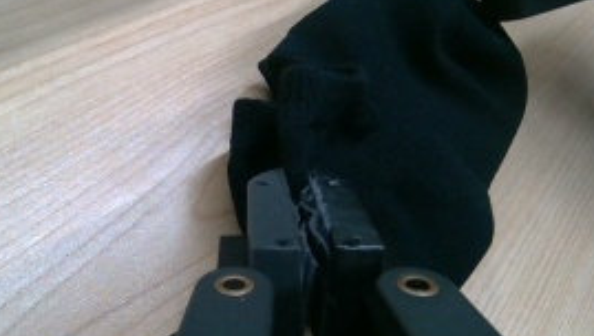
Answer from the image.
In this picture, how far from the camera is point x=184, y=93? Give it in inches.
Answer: 5.7 in
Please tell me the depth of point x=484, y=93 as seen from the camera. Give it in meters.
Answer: 0.184 m
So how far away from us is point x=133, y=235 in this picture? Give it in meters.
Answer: 0.114 m
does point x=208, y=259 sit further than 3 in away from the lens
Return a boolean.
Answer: true
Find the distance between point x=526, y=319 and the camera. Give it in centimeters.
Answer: 16.3 cm
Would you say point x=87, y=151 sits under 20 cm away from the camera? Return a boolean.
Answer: true
